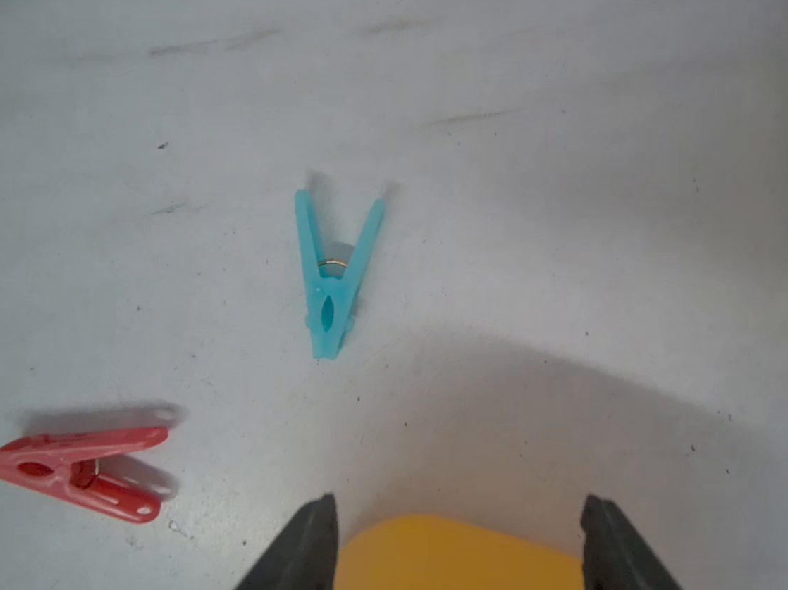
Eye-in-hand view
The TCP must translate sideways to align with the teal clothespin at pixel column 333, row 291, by 1.8 in left.
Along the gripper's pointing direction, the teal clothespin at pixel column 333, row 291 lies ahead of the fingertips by 3.2 in.
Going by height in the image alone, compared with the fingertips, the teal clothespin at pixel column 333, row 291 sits higher.
